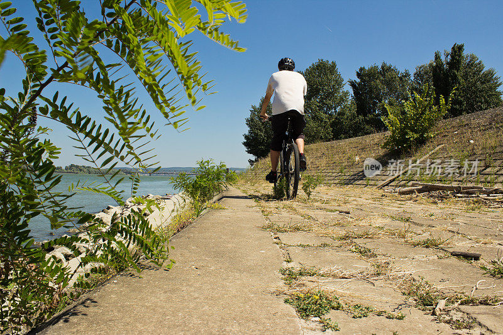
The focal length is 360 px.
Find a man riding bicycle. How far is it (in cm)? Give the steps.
Location: (283, 110)
Edge pixels: (273, 181), (287, 58)
Size in pixels = √((287 − 273)² + (181 − 58)²) = 124 px
Actual size ≈ 170.0 cm
Depth = focal length × actual size / size in pixels = 360 × 170.0 / 124 = 493.5 cm
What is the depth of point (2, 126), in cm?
137.4
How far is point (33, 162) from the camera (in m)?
1.43
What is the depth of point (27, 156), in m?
1.42
